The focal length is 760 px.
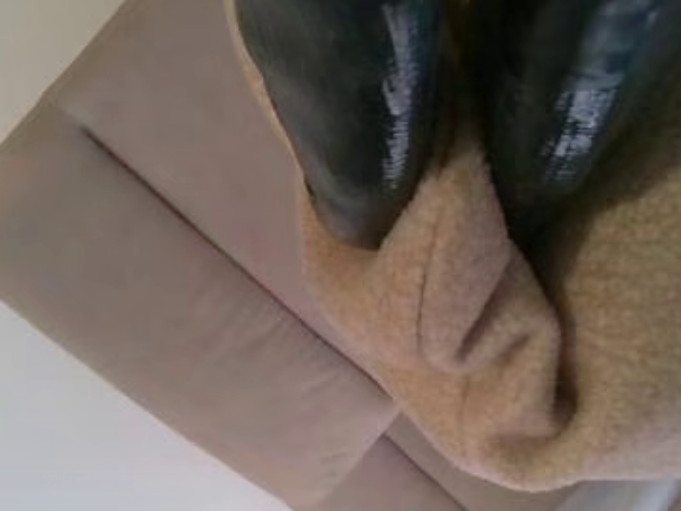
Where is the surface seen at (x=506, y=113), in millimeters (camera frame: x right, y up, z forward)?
(15, 13, 69)

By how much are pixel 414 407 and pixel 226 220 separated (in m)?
0.850

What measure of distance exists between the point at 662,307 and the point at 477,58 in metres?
0.034

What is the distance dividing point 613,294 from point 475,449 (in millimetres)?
25

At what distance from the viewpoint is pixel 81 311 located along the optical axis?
2.989 ft

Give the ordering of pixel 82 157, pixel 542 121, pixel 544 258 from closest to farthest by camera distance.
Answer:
pixel 542 121 < pixel 544 258 < pixel 82 157

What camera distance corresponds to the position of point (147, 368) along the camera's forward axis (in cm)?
93.0

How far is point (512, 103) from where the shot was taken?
0.068m

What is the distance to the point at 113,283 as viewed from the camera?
91.5 centimetres

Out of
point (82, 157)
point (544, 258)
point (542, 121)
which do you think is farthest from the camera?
point (82, 157)

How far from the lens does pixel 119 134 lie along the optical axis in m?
0.907

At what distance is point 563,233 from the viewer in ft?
0.290

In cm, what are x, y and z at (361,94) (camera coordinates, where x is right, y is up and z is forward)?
(0.2, 1.3, 6.3)

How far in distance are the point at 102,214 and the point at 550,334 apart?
879 millimetres

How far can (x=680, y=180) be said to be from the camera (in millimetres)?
82

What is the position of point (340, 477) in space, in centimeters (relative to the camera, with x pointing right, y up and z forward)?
(0.2, -29.7, 101.5)

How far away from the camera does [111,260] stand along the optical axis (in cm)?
91.4

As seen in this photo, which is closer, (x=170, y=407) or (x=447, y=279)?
(x=447, y=279)

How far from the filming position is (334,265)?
88mm

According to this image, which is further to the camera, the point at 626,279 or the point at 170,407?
the point at 170,407

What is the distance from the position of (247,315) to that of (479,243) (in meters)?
0.883
